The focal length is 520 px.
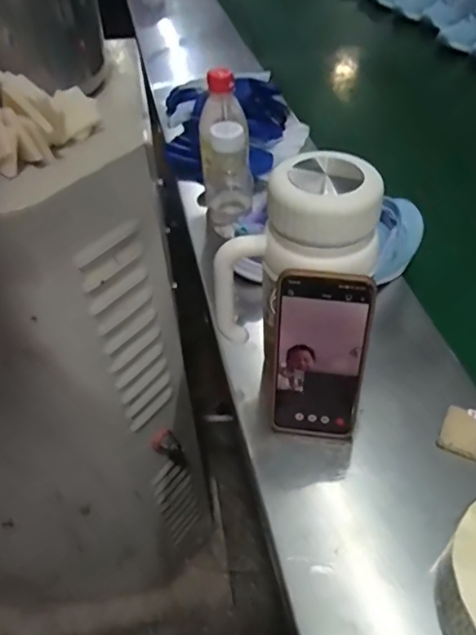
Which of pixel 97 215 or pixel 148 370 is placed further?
pixel 148 370

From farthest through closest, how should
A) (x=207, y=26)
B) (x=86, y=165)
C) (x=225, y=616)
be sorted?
(x=207, y=26)
(x=225, y=616)
(x=86, y=165)

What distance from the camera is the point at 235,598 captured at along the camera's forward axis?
97.8 cm

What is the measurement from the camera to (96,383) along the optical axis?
1.990 feet

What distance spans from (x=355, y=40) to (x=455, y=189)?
88.9 cm

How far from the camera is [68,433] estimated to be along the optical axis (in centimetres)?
66.4

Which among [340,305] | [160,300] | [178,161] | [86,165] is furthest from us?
[178,161]

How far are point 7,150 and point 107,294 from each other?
15.6cm

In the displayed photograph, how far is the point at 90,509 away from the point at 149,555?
0.172 meters

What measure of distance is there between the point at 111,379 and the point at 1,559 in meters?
0.418

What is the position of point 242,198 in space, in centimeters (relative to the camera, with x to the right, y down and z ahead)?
(0.7, -15.1, 69.4)

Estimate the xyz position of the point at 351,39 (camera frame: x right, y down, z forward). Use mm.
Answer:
(316, -759, 1498)

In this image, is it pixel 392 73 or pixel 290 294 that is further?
pixel 392 73

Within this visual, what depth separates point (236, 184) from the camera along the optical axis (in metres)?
0.706

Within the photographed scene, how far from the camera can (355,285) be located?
1.294 ft

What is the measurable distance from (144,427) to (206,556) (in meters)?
0.524

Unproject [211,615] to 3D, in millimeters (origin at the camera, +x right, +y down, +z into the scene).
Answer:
(-52, 584, 972)

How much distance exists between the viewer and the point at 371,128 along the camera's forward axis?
56.66 inches

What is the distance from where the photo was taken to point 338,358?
1.398 feet

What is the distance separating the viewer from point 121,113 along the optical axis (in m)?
0.542

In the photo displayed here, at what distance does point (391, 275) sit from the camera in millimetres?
603

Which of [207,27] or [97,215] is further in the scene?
[207,27]

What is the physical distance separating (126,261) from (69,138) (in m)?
0.122
